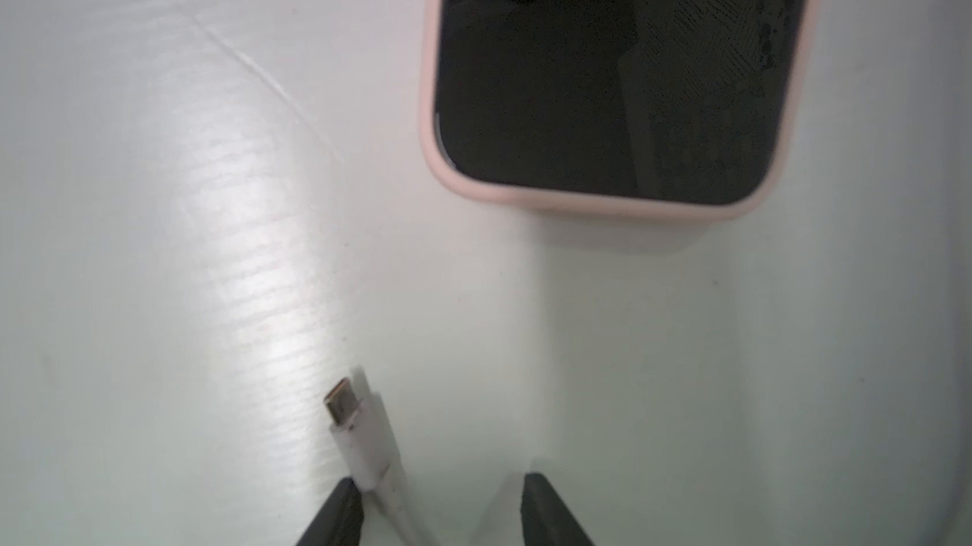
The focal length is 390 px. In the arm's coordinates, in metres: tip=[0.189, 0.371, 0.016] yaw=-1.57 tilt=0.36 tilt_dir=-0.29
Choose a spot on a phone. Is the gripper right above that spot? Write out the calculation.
Phone: at (615, 57)
Going straight down, the gripper lands at: (438, 487)
Error right in the picture ≈ 0.035 m
Error up in the picture ≈ 0.095 m
Picture right, in the arm's axes = (cos(yaw), sin(yaw)) = (cos(-1.57), sin(-1.57)) = (0.001, -1.000)
Picture up, in the arm's axes = (-sin(yaw), cos(yaw)) = (1.000, 0.001)
Move = error right * picture right + error up * picture up = 0.035 * (0.001, -1.000) + 0.095 * (1.000, 0.001) = (0.095, -0.035) m
Target = tip + move = (0.189, 0.371) + (0.095, -0.035) = (0.284, 0.336) m
Length of the move = sqrt(0.095^2 + (-0.035)^2) = 0.101 m
Lined up (within 0.02 m)? 0.101 >= 0.02, so no
